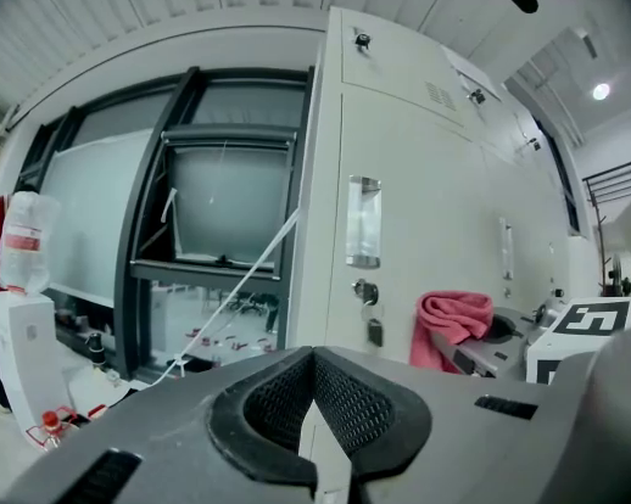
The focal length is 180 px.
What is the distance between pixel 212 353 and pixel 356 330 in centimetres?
147.8

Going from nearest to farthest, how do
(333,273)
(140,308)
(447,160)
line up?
(333,273) → (447,160) → (140,308)

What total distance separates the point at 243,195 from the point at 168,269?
59.0 cm

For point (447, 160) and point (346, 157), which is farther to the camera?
point (447, 160)

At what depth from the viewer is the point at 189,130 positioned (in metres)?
0.844

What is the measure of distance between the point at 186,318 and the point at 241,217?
3.317ft

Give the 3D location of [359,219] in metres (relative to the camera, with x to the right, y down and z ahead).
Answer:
(0.050, -0.036, 0.204)

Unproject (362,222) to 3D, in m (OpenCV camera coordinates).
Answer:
(0.053, -0.034, 0.204)

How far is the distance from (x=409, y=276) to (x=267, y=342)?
143.9 centimetres

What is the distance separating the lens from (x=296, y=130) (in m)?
0.928

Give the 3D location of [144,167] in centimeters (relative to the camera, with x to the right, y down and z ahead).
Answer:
(-98.8, -50.4, 77.5)

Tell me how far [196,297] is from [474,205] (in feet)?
5.479

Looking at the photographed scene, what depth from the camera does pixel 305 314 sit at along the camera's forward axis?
18.2 centimetres

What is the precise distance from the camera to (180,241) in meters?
1.071

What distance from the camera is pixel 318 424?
16.0 cm

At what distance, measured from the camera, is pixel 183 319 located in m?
1.280

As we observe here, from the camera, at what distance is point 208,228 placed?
3.501 ft

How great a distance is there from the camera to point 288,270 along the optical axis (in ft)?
2.807

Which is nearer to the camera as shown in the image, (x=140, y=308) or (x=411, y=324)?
(x=411, y=324)

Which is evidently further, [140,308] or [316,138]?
[140,308]

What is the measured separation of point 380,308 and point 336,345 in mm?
63

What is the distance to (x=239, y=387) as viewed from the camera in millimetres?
59

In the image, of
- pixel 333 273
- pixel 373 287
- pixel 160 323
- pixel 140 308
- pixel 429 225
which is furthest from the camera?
pixel 160 323
